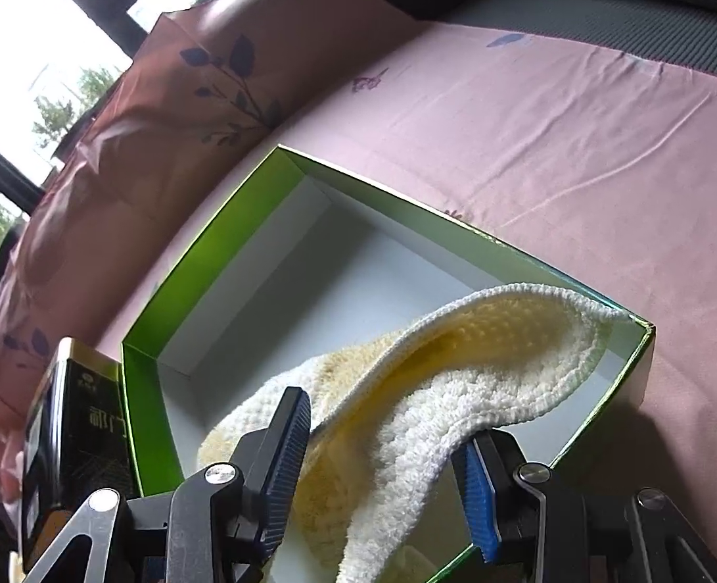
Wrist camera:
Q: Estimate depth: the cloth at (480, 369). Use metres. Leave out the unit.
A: 0.107
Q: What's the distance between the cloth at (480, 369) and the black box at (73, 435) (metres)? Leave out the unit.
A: 0.212
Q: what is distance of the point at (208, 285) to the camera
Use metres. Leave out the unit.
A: 0.302
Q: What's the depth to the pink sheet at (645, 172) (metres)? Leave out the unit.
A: 0.195
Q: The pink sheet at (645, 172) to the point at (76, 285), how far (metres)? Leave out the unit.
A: 0.716
